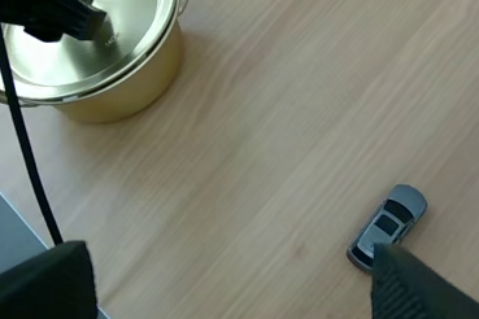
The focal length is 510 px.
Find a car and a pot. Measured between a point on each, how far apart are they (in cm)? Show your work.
Car: pixel (403, 208), depth ≈ 34.1 cm
Pot: pixel (99, 81), depth ≈ 36.6 cm
Gap in the image plane ≈ 23.3 cm
Depth gap = 36.6 − 34.1 = 2.5 cm
Distance = √(gap in the image plane² + depth gap²) = √(23.3² + 2.5²) = 23.4 cm
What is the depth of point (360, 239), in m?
0.332
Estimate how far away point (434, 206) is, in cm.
35.6
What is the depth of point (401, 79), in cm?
40.9
